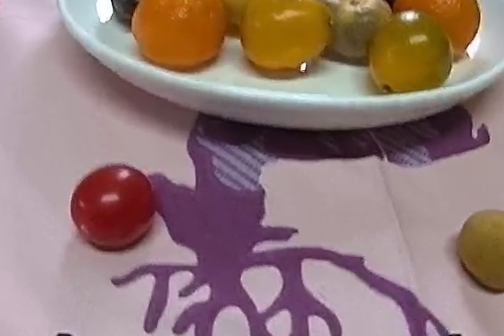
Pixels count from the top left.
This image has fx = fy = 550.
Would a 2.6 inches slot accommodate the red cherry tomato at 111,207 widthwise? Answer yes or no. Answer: Yes.
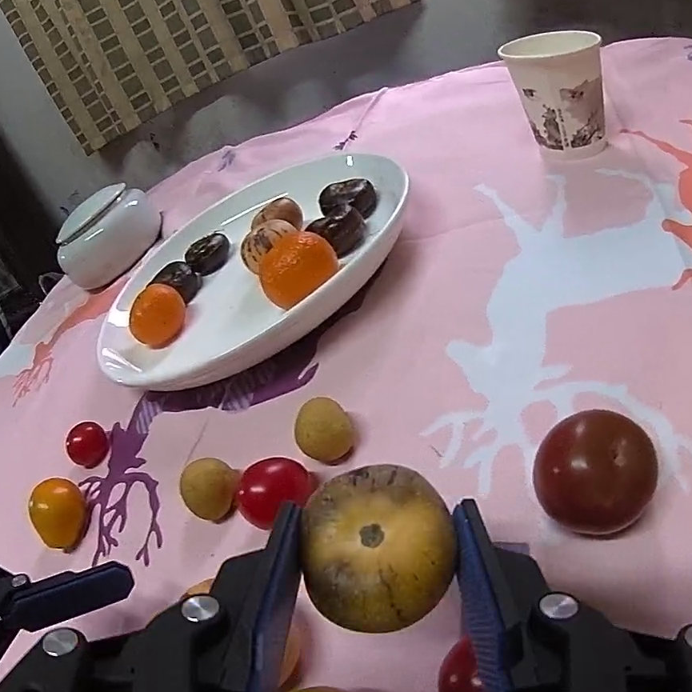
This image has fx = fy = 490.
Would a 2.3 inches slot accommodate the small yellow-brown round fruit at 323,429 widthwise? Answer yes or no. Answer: Yes.
